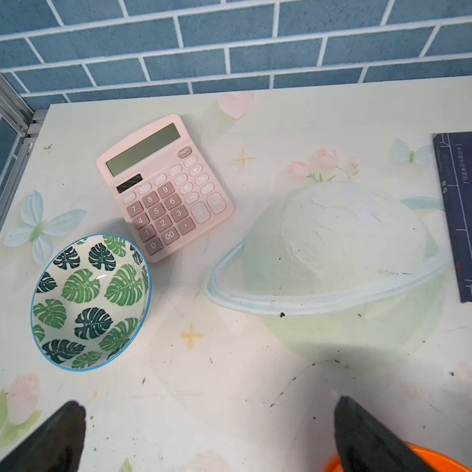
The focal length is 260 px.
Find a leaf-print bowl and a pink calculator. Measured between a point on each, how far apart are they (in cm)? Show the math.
Leaf-print bowl: pixel (91, 297), depth ≈ 29.7 cm
Pink calculator: pixel (170, 195), depth ≈ 31.4 cm
Difference across the image ≈ 13.9 cm
Depth difference = 31.4 - 29.7 = 1.7 cm
Total distance = √(difference across the image² + depth difference²) = √(13.9² + 1.7²) = 14.0 cm
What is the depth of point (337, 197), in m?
0.30
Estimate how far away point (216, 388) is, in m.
0.26
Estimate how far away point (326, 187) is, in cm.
31.0
